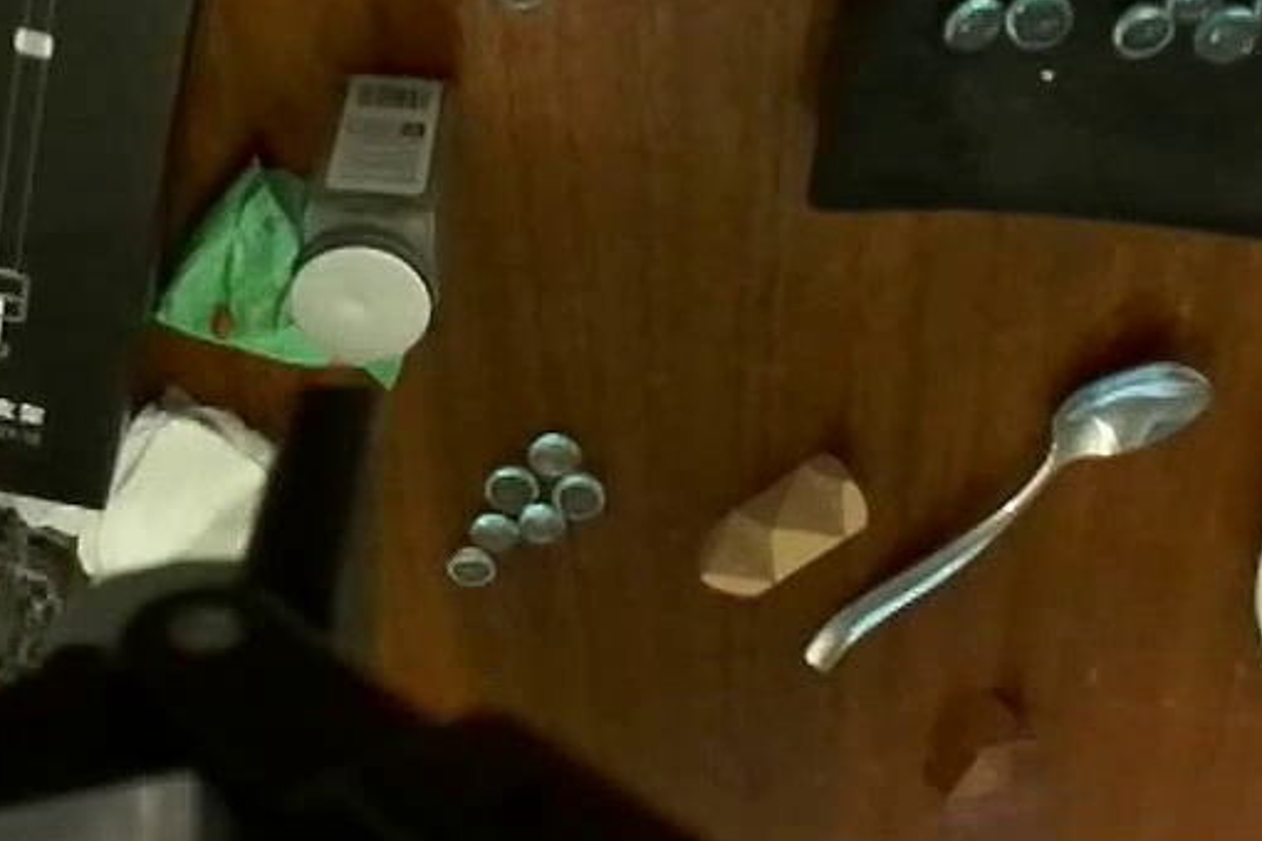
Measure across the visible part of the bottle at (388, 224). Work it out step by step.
True size ≈ 3.9 cm
Opposite edges: (308, 205), (436, 236)
Apparent size = √((436 − 308)² + (236 − 205)²) = 132 px
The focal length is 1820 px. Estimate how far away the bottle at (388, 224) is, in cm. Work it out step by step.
Depth = focal length × true size / apparent size = 1820 × 3.9 / 132 = 53.8 cm
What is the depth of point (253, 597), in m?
0.118
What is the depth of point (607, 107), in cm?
61.2
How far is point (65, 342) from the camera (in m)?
0.592
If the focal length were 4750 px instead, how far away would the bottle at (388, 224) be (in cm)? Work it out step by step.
Depth = focal length × true size / apparent size = 4750 × 3.9 / 132 = 140.3 cm
